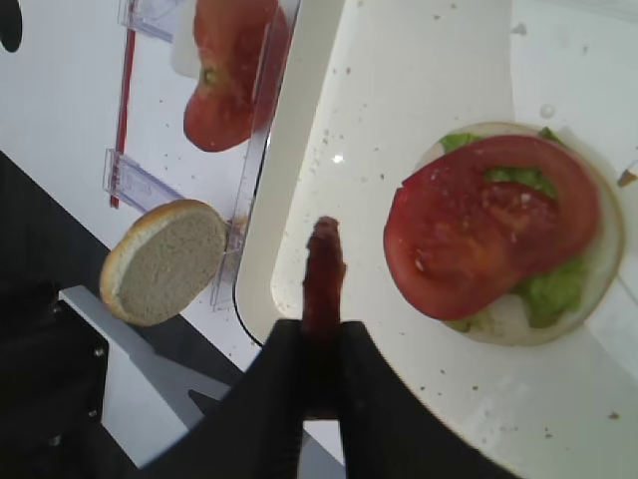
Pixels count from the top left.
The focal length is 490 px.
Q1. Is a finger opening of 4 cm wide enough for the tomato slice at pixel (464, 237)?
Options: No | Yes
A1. No

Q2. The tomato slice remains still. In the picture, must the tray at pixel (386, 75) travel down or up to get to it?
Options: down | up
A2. down

